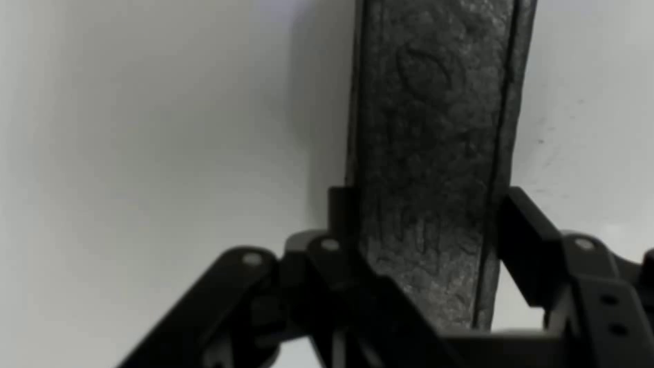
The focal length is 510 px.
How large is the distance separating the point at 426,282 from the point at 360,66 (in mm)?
71

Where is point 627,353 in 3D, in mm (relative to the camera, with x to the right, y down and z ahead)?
(47, 27, 81)

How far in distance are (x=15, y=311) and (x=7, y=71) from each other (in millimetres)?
139

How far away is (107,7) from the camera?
0.794ft

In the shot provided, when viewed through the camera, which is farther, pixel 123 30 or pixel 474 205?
pixel 123 30

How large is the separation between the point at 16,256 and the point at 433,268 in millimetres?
249

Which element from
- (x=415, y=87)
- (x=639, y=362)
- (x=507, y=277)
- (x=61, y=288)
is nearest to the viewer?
(x=639, y=362)

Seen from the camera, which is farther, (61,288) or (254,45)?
(61,288)

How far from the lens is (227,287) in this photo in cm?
10.7

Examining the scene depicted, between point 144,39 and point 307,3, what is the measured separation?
83 mm

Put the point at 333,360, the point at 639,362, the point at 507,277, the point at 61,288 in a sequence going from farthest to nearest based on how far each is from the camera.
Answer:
the point at 61,288 > the point at 507,277 > the point at 333,360 > the point at 639,362

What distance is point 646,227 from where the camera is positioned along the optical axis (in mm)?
198

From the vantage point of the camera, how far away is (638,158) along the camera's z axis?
195 millimetres

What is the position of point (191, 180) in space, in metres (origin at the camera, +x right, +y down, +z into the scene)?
(-0.066, -0.002, 0.248)

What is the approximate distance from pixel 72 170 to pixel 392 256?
19.0 cm

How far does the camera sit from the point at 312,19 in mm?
214

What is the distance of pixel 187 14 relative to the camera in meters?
0.23

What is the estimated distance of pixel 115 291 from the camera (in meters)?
0.28

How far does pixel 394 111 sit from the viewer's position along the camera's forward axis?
0.15 m

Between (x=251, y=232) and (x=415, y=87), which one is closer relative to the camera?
(x=415, y=87)

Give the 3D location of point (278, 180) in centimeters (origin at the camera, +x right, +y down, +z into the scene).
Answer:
(-2.3, -0.2, 23.6)

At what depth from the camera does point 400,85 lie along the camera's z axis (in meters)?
0.14

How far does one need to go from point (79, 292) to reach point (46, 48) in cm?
13.2
